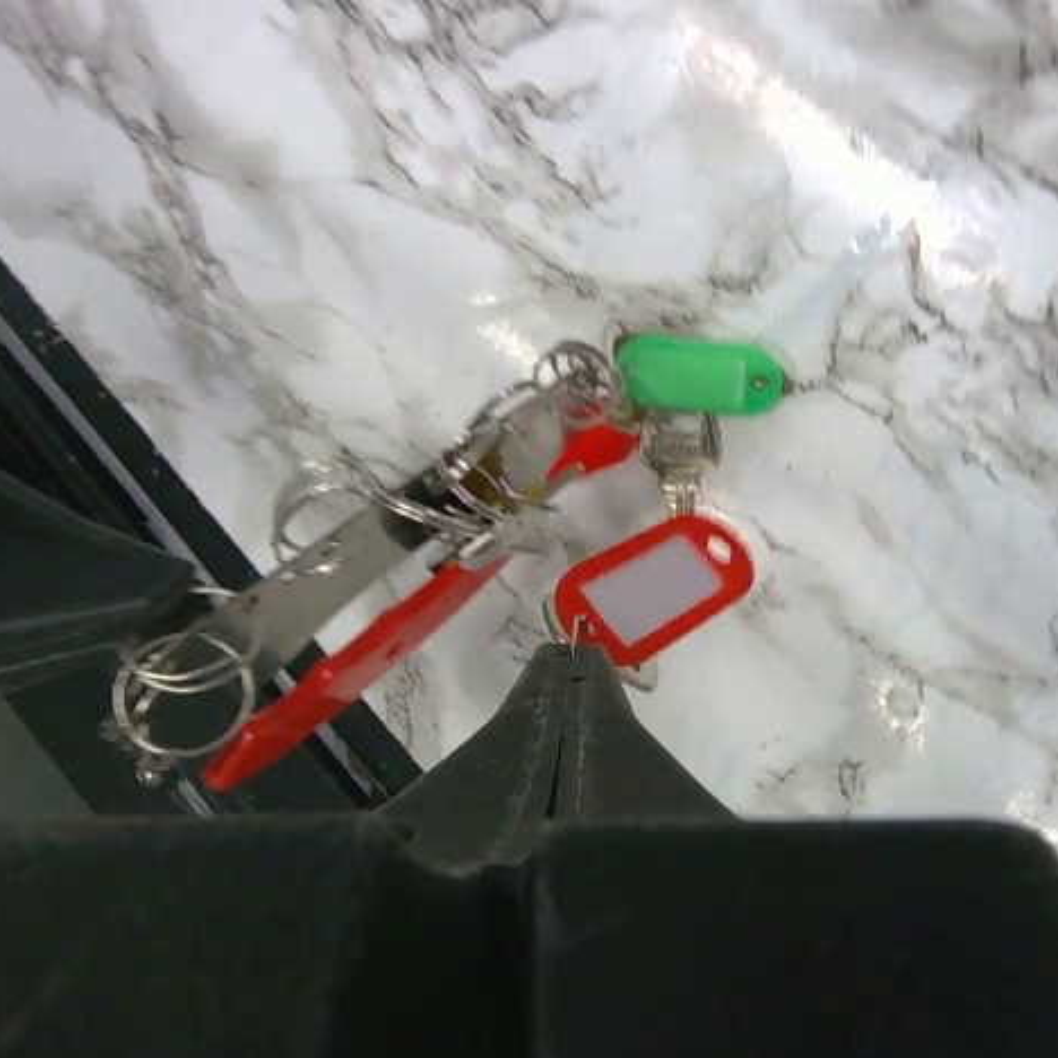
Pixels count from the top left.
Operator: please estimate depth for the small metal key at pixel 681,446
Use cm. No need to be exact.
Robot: 27
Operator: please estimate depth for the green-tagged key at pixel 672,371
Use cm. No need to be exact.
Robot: 26
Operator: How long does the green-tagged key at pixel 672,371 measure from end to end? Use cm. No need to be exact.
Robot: 5
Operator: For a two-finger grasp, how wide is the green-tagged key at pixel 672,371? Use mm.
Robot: 20
